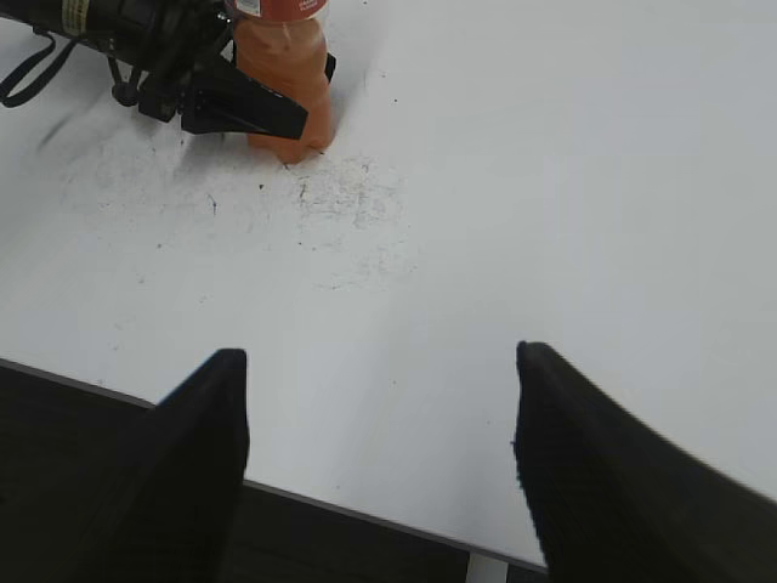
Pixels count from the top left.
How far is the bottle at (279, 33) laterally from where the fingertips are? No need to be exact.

That's 5cm to the left.

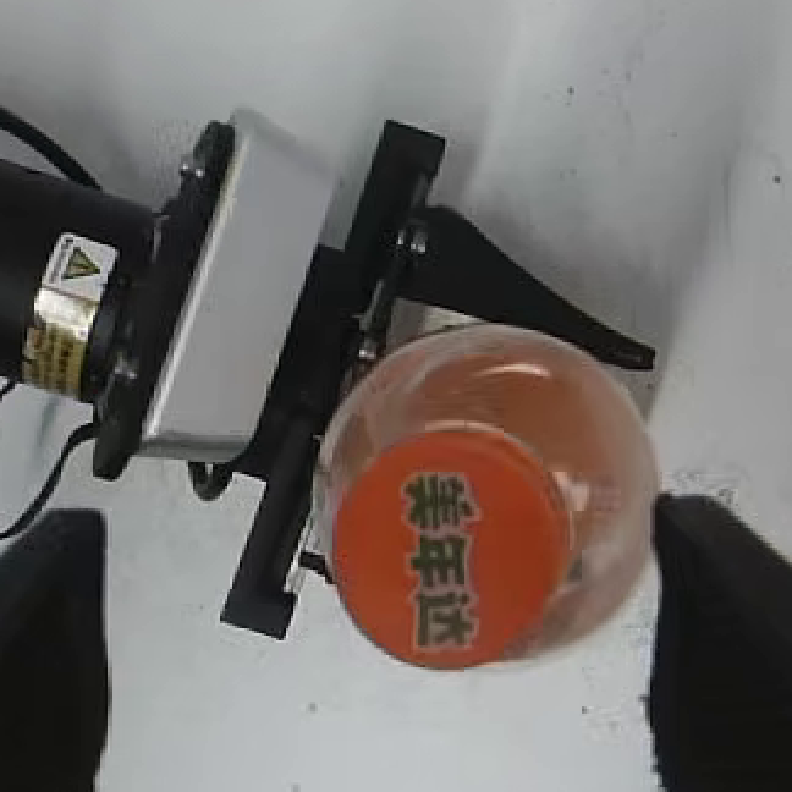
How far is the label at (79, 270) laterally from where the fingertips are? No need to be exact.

That's 7cm to the left.

